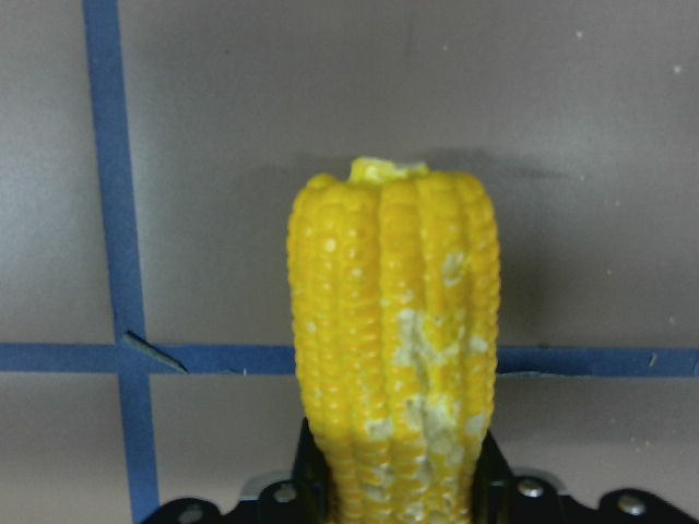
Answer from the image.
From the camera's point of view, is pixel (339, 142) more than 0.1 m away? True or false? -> True.
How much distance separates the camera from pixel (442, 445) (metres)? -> Approx. 0.116 m.
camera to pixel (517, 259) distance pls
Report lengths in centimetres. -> Approx. 15.5 cm.
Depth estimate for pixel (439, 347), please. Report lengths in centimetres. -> Approx. 11.0 cm.
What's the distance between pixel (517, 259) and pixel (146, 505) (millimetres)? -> Approx. 149 mm.
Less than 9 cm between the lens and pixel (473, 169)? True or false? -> False.
